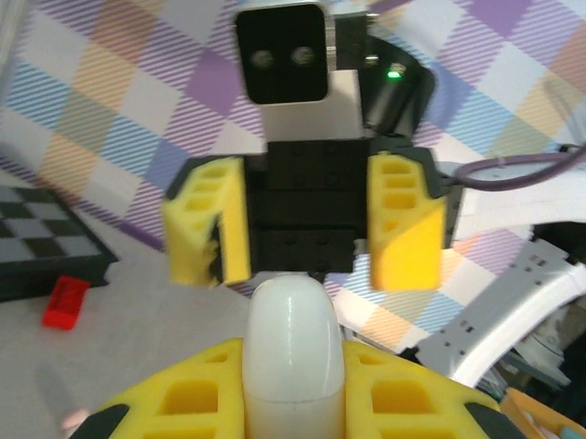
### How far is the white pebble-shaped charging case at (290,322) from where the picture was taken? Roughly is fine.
About 7 centimetres

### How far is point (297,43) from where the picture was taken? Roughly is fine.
About 16 centimetres

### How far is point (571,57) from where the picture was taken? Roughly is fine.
About 65 centimetres

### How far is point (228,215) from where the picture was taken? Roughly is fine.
About 15 centimetres

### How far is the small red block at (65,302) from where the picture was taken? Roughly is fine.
About 40 centimetres

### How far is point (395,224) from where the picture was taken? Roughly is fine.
About 12 centimetres

